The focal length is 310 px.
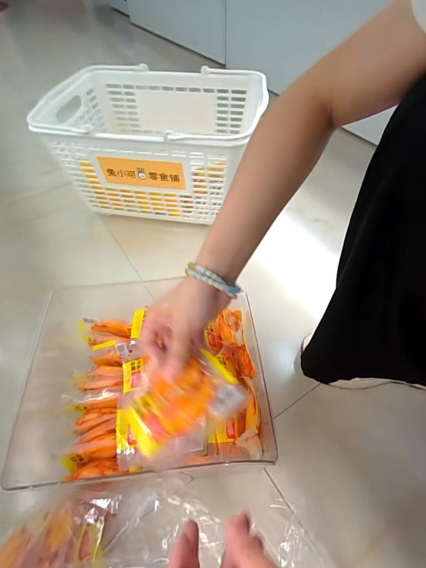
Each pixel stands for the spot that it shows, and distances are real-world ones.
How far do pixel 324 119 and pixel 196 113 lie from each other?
0.550m

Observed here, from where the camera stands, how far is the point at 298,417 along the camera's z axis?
47.7 cm

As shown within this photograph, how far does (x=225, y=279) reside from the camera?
309 mm

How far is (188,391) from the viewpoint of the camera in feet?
0.983

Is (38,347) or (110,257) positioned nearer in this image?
(38,347)

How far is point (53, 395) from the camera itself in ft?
1.430

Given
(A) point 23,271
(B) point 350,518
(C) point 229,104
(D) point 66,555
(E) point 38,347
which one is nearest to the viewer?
(D) point 66,555

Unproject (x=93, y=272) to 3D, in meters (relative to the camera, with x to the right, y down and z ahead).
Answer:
(-0.258, -0.025, 0.663)

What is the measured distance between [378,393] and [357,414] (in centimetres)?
5.0

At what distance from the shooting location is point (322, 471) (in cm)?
43.4

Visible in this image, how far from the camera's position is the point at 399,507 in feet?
1.311

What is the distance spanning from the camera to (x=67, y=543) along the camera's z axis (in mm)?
343

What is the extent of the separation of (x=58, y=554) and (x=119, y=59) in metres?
2.081

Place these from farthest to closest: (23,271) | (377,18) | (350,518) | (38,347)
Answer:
(23,271) > (38,347) > (350,518) > (377,18)

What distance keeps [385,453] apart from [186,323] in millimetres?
369

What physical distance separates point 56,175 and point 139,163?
1.353ft

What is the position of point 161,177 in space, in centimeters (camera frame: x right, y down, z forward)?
(-10.1, -21.0, 60.8)

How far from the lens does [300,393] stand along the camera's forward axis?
49.4 cm

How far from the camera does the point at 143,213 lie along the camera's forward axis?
713mm

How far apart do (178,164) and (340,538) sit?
2.013 ft

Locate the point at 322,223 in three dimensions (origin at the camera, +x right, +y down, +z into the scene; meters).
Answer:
(0.259, -0.142, 0.724)

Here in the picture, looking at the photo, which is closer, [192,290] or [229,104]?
[192,290]
